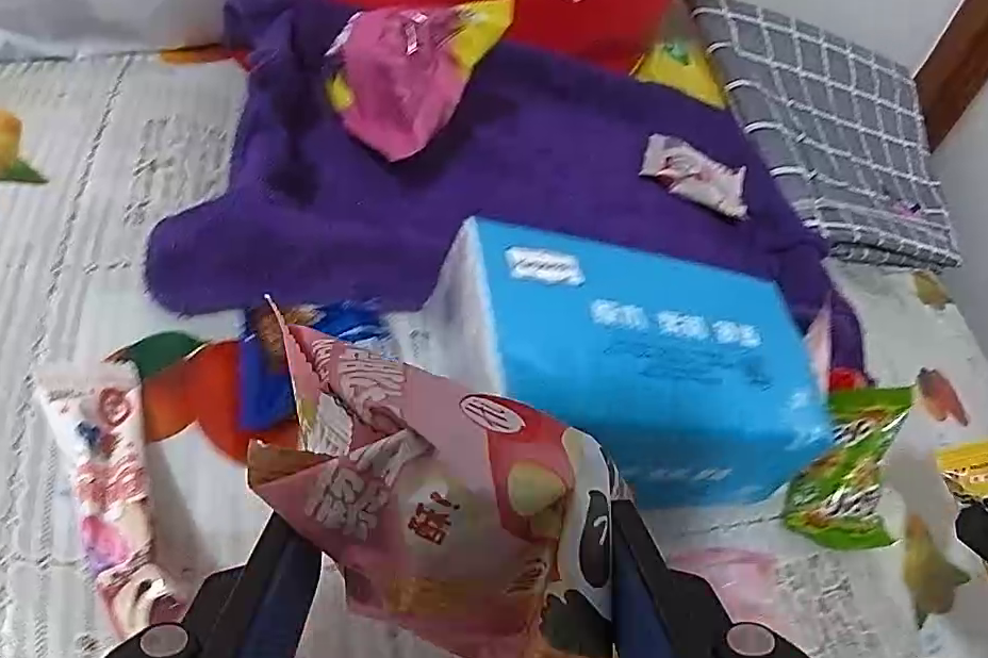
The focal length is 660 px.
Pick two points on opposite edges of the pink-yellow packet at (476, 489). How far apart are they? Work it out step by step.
Actual size ≈ 4.4 cm
Edge pixels: (373, 616), (540, 412)
Size in the image = √((540 - 373)² + (616 - 412)²) = 264 px
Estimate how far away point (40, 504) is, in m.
0.174
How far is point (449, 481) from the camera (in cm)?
9.7
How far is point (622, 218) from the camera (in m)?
0.363
